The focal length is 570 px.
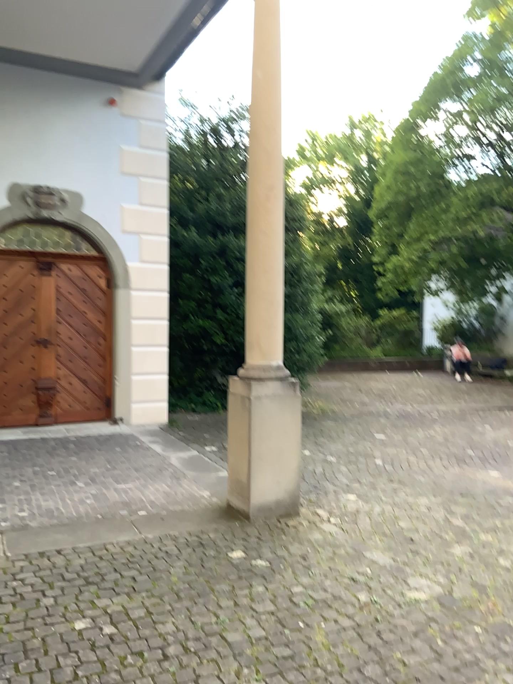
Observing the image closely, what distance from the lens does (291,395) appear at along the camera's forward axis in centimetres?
430

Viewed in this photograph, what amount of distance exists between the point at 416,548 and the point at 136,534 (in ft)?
5.47

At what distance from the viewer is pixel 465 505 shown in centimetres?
402

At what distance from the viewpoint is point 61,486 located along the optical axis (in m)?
4.34

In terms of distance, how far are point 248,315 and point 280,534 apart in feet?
4.94

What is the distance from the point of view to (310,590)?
9.12 ft

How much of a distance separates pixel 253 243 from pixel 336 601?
2.38 meters

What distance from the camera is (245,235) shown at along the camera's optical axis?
407cm

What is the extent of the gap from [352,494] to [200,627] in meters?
2.05

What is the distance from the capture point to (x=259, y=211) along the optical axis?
406 cm

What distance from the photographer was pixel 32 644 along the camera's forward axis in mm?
2309

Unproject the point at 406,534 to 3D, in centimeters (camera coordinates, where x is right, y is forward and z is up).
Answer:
(92, 350, -123)

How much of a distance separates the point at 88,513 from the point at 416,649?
2.31 meters

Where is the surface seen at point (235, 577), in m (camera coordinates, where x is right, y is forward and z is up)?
(-0.10, 2.91, -1.24)

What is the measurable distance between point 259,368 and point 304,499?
1.01 meters

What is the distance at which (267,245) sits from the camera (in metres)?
4.10

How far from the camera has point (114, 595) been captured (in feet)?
8.90

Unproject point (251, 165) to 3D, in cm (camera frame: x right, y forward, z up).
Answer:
(-3, 405, 120)
